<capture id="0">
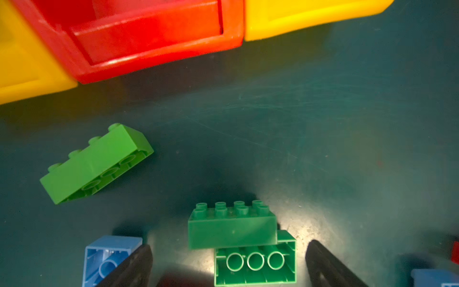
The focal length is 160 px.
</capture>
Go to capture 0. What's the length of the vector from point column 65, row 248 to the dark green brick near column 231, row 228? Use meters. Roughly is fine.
As the crow flies, point column 65, row 248 to the dark green brick near column 231, row 228 is 0.14 m.
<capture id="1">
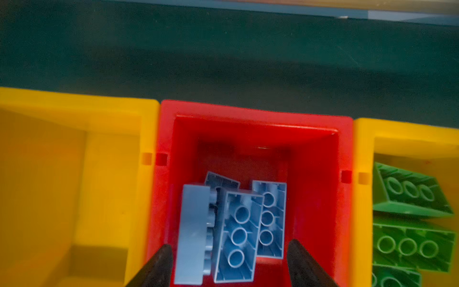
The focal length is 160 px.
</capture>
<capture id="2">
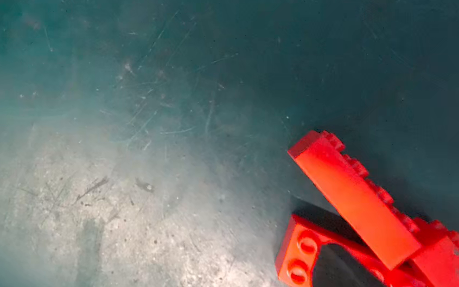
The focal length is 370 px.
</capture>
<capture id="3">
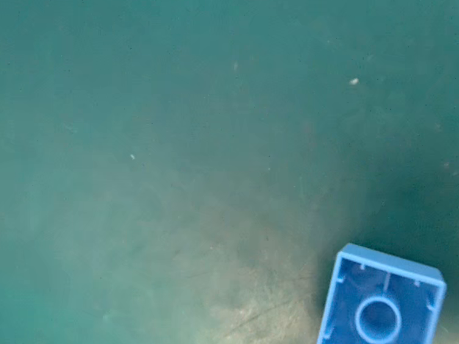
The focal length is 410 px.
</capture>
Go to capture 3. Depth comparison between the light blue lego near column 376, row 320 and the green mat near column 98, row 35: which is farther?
When the light blue lego near column 376, row 320 and the green mat near column 98, row 35 are compared by camera distance, the farther is the green mat.
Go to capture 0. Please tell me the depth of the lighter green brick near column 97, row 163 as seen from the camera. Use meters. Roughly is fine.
The distance from the camera to the lighter green brick near column 97, row 163 is 0.11 m.
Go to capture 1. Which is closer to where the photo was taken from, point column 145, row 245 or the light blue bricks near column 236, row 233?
Between the light blue bricks near column 236, row 233 and point column 145, row 245, the nearer to the camera turns out to be point column 145, row 245.
